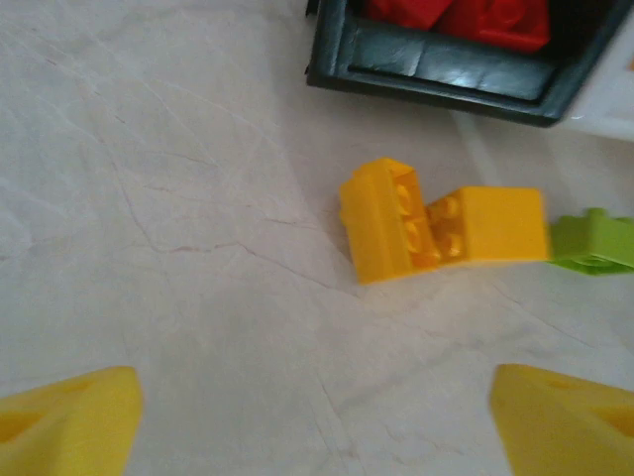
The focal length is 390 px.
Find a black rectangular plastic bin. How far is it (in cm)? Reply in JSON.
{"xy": [367, 57], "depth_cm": 15.8}
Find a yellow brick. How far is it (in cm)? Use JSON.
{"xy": [482, 225], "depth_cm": 16.0}
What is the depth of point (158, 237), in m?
0.166
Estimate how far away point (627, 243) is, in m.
0.172
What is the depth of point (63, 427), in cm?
6.6
